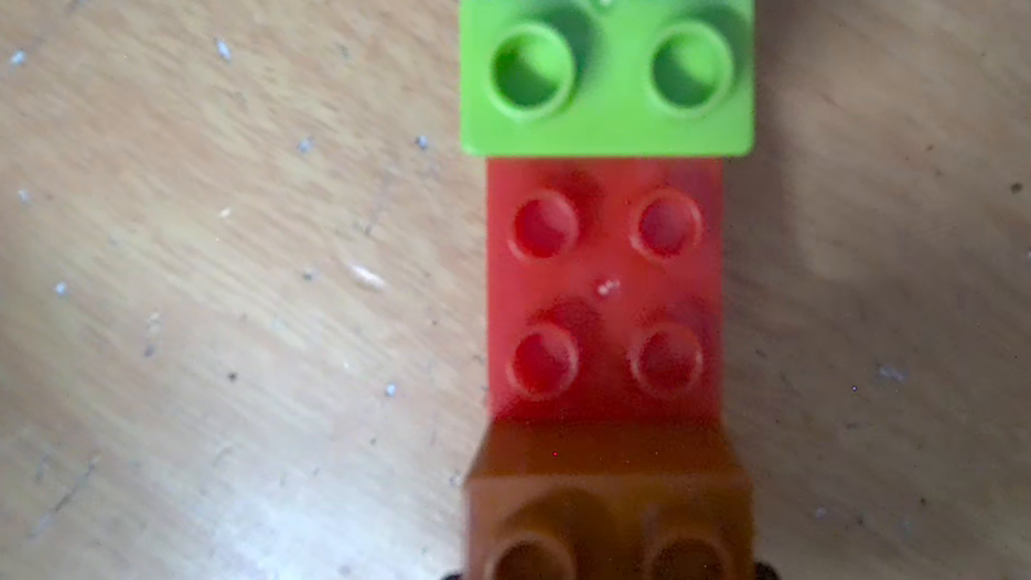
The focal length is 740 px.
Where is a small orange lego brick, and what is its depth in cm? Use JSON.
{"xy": [609, 514], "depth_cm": 7.5}
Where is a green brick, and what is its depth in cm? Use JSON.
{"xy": [587, 73], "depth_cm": 7.8}
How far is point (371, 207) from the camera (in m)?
0.119
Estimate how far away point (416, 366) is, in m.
0.119
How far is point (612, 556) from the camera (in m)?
0.075
